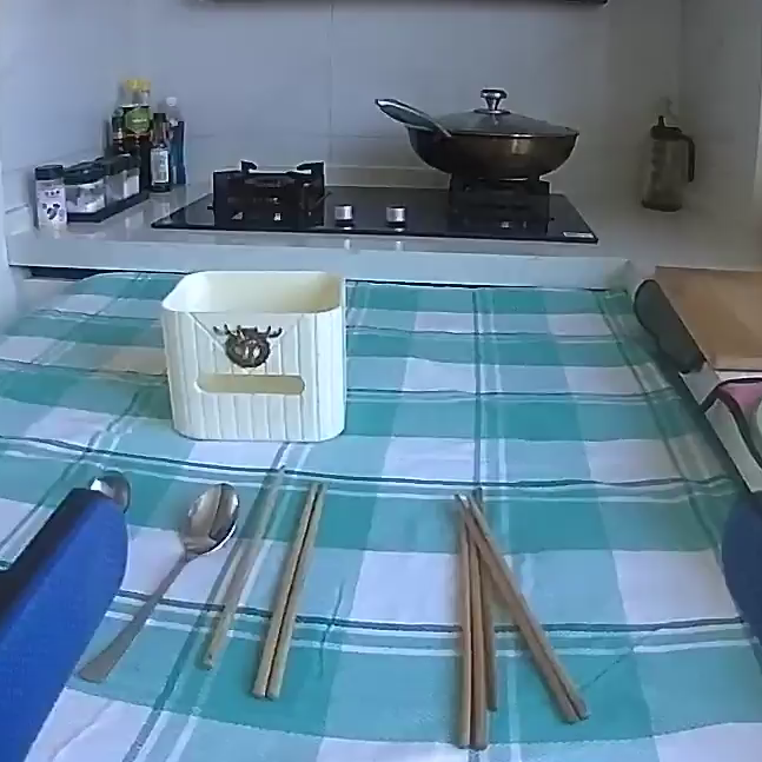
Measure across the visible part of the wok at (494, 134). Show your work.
Real span: about 29.5 cm
Endpoints: (409, 134), (577, 134)
Apparent span = 577 - 409 = 168 px
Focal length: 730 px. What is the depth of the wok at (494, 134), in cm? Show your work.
Depth = focal length * real span / apparent span = 730 * 29.5 / 168 = 128.2 cm
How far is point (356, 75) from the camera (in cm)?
154.9
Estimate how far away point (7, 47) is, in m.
1.035
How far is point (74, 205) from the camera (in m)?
1.194
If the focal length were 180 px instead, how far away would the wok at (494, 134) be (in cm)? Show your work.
Depth = focal length * real span / apparent span = 180 * 29.5 / 168 = 31.6 cm
